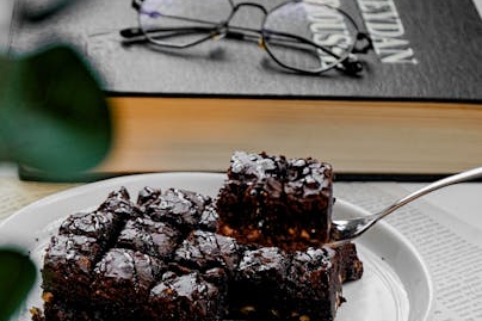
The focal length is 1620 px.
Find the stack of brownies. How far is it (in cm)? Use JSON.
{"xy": [202, 257], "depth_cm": 73.5}
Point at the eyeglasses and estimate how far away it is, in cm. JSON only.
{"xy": [276, 34], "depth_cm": 91.8}
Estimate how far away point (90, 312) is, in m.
0.72
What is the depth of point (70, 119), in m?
0.39
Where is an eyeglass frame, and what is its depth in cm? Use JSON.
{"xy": [258, 36], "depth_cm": 92.3}
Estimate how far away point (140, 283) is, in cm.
71.5
